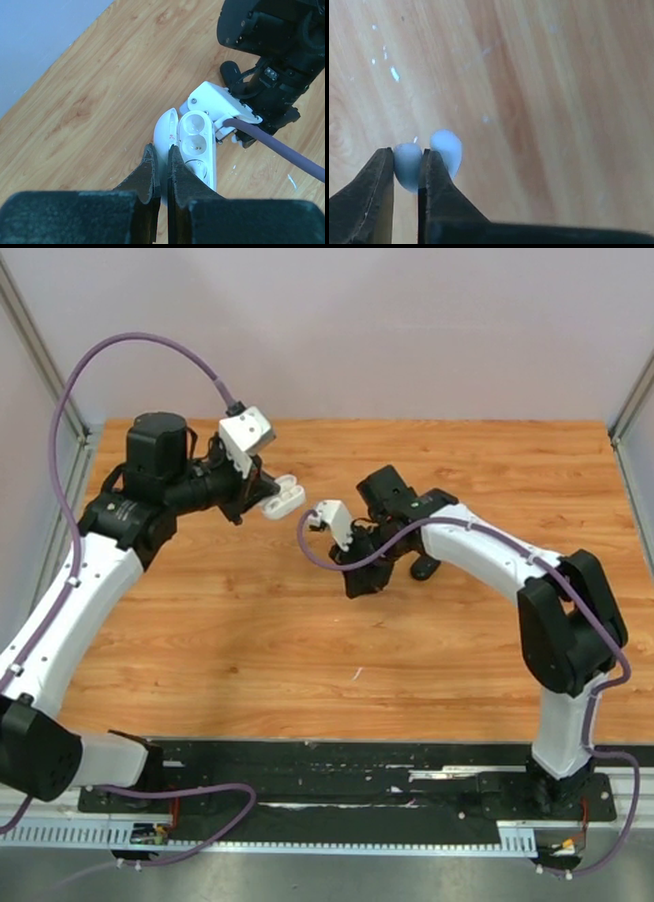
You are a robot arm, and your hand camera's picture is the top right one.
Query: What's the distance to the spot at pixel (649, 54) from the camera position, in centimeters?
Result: 20.4cm.
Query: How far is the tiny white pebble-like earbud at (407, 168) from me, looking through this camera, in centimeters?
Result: 11.9cm.
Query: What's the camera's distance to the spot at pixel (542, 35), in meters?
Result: 0.201m.
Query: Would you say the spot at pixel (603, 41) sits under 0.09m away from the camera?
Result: No.
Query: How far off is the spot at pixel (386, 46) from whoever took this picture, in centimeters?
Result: 20.3cm.
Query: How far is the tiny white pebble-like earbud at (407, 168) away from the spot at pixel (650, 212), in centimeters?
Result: 15.7cm.
